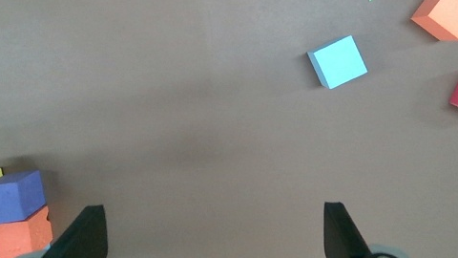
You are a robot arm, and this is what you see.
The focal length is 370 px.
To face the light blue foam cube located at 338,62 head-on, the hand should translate 15.2 centimetres right and 3.7 centimetres up.
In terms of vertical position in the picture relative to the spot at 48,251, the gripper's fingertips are further up.
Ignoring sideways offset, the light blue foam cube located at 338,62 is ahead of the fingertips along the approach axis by 36.0 centimetres.
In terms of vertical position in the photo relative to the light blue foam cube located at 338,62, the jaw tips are further down.
